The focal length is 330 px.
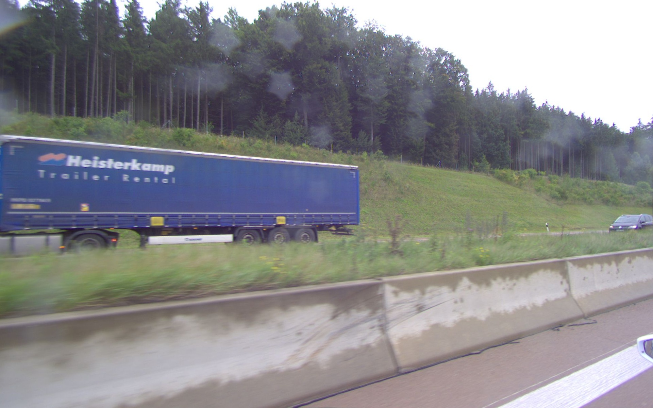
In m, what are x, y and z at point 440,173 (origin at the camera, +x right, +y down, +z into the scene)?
(20.00, -5.72, 59.78)

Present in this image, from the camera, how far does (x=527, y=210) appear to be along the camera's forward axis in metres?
51.1

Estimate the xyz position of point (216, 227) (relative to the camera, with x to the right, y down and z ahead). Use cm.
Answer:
(-474, 84, 1406)

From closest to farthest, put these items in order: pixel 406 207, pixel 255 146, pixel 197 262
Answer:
pixel 197 262 < pixel 406 207 < pixel 255 146

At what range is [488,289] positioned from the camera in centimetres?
411

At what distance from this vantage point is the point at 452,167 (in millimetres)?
69176

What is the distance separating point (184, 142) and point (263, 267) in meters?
41.3

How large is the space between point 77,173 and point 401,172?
46.8 meters

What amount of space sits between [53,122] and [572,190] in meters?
87.7

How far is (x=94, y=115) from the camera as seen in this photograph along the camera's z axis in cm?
4274

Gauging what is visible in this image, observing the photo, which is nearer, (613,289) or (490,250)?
(490,250)

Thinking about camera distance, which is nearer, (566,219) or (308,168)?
(308,168)

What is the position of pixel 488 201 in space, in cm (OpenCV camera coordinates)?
(2399, -70, 5026)

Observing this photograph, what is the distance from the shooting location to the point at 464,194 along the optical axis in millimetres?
50223

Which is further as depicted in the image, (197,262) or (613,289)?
(613,289)

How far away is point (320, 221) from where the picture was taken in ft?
52.6

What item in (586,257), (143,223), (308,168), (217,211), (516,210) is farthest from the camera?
(516,210)

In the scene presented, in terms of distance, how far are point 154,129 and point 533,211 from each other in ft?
178

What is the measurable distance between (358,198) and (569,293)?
12627mm

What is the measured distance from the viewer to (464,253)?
14.3 feet

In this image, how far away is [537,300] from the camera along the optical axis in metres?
4.53

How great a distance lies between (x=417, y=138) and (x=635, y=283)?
64995mm

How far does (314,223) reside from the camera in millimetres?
16031
